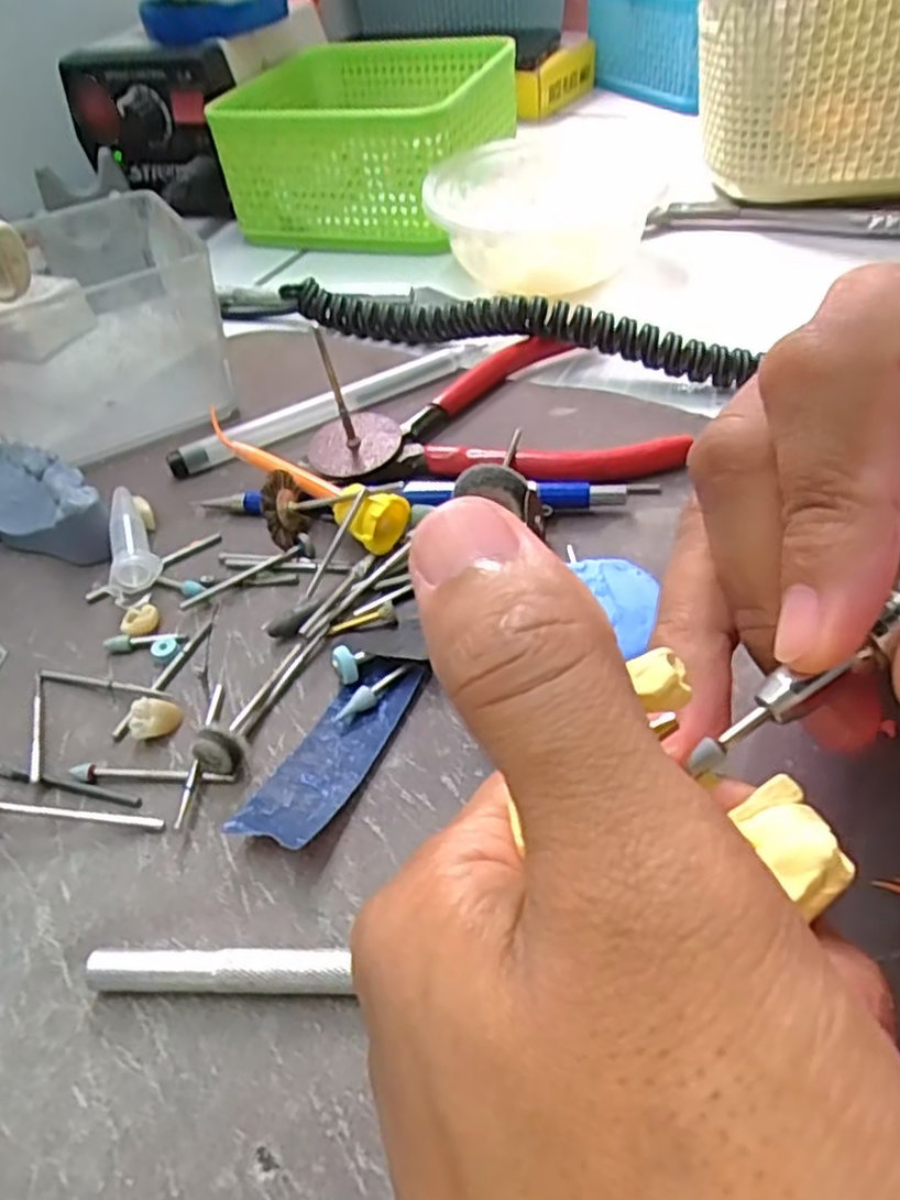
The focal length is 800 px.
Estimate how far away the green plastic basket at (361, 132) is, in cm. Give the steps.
Endpoints: (208, 124), (517, 124)
Real size ≈ 16.8 cm
Size in pixels = 517 − 208 = 309 px
Distance = focal length × real size ÷ size in pixels = 800 × 16.8 ÷ 309 = 43.5 cm
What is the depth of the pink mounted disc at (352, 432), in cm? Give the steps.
Endpoints: (320, 329), (313, 469)
Real size ≈ 4.6 cm
Size in pixels = √((320 − 313)² + (469 − 329)²) = 140 px
Distance = focal length × real size ÷ size in pixels = 800 × 4.6 ÷ 140 = 26.3 cm
